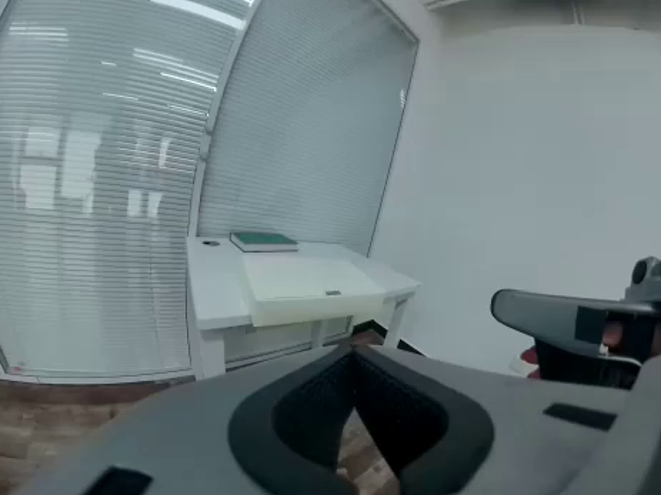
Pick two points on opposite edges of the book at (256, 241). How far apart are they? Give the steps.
Physical span ≈ 27.2 cm
Edge pixels: (231, 241), (296, 241)
Span in pixels = 296 - 231 = 65 px
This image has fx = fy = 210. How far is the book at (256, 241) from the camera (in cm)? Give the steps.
Depth = focal length × physical span / span in pixels = 210 × 27.2 / 65 = 87.9 cm
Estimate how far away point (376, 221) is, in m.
1.48
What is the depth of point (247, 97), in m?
0.76
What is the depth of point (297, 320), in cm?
42.3
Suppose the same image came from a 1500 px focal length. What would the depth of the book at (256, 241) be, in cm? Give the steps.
Depth = focal length × physical span / span in pixels = 1500 × 27.2 / 65 = 627.7 cm
